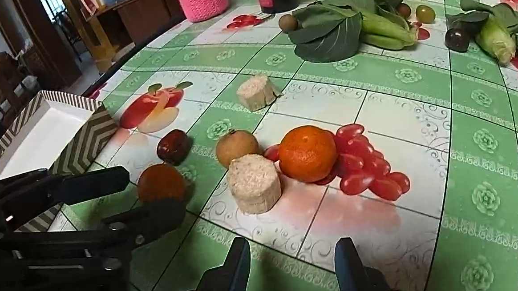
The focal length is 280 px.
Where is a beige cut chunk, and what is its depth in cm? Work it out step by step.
Location: (252, 177)
Edges: (244, 156), (265, 212)
Apparent span = √((265 - 244)² + (212 - 156)²) = 60 px
Actual span ≈ 3.4 cm
Distance = focal length · actual span / apparent span = 280 · 3.4 / 60 = 15.9 cm
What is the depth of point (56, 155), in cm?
23.7
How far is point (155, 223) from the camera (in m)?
0.12
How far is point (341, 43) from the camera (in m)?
0.23
